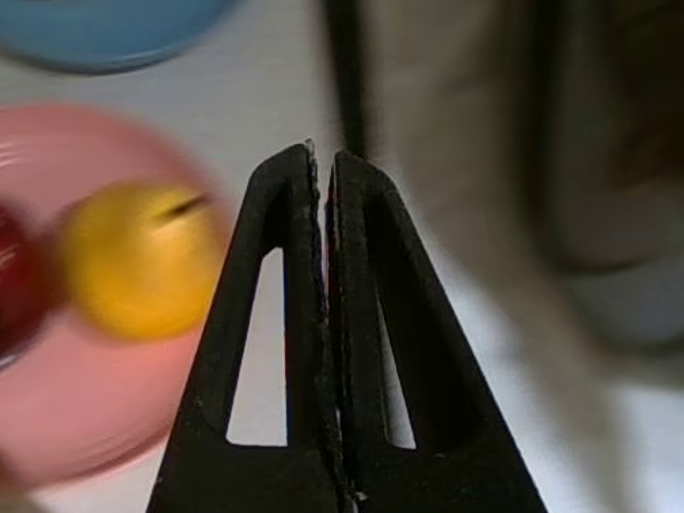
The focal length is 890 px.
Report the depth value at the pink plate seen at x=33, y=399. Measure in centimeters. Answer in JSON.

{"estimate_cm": 36.8}

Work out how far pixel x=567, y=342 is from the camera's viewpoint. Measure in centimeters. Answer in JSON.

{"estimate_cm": 45.2}

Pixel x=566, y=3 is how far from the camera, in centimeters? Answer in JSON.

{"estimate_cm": 39.5}

